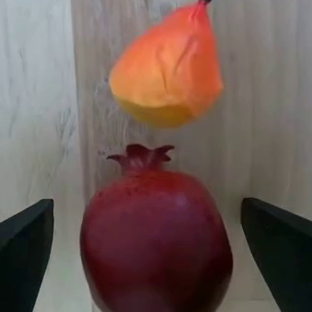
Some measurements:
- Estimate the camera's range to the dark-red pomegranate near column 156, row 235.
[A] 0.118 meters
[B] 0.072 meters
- [B]
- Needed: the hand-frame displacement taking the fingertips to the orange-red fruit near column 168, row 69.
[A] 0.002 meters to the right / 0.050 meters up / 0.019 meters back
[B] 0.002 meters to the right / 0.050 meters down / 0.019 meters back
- [A]
